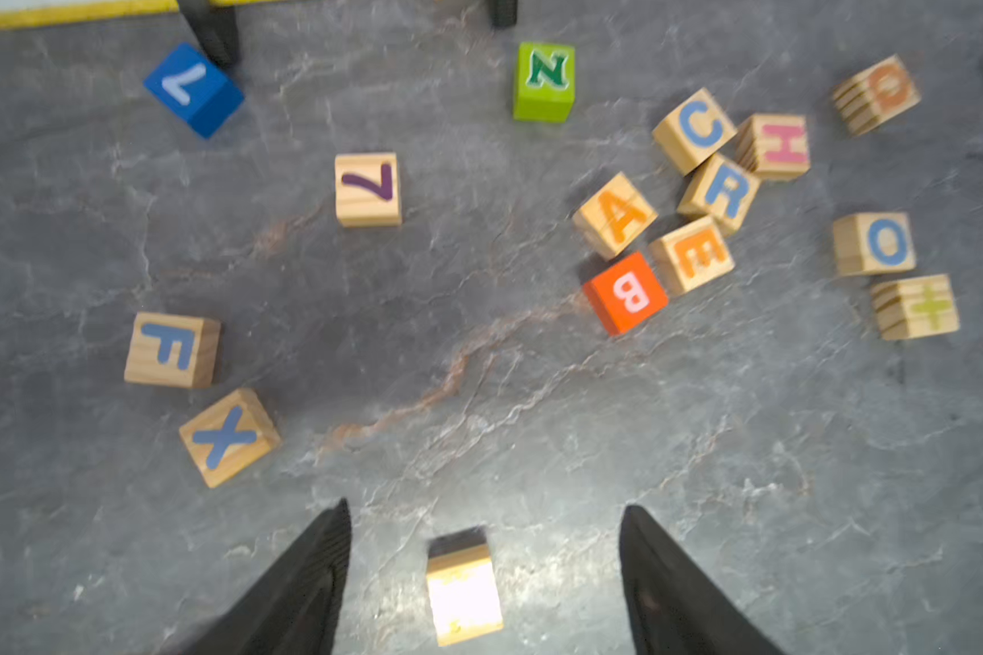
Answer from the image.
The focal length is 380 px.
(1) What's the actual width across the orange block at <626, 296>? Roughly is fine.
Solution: 3 centimetres
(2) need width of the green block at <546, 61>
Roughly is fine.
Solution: 3 centimetres
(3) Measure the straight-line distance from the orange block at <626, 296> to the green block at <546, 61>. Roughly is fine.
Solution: 12 centimetres
